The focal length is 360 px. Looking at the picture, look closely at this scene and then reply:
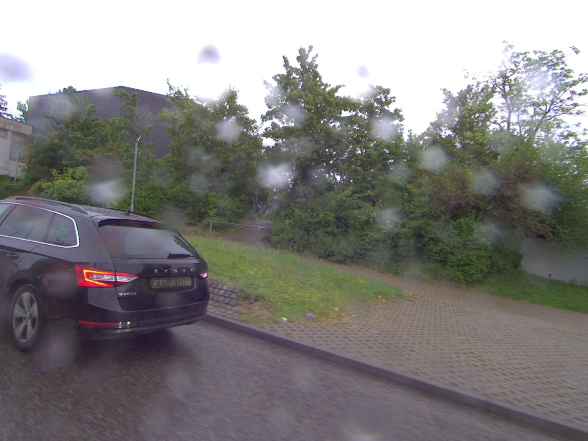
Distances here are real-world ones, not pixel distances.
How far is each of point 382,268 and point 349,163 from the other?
6.71 metres

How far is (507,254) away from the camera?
16371 mm

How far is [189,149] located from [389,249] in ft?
53.6

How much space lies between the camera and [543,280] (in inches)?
667

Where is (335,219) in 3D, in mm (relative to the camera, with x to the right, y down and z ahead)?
(1964, -30, 17300)

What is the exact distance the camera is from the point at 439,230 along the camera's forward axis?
14683 mm

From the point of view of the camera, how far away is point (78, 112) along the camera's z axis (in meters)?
24.2

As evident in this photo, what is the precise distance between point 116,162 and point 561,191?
22.5m

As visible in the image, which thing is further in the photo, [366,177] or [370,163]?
[370,163]

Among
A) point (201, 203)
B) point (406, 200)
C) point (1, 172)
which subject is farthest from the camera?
point (1, 172)

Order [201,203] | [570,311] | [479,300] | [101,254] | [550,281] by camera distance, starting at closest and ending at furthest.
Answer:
[101,254]
[479,300]
[570,311]
[550,281]
[201,203]

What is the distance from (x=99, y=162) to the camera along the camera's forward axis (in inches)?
857

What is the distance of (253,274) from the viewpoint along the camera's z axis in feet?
24.7

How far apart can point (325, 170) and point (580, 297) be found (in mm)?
12597

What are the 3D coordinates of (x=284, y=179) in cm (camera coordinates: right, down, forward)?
(-52, -209, 1940)

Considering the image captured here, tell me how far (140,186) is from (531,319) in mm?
19965

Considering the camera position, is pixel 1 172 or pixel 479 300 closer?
pixel 479 300

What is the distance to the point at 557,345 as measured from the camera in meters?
6.50

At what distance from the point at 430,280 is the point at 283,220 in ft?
26.3

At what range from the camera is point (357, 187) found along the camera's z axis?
18259 millimetres

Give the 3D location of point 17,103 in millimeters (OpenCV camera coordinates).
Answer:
(-43062, -17458, 56717)

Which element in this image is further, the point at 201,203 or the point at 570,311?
the point at 201,203

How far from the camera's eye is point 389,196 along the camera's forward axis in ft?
58.8
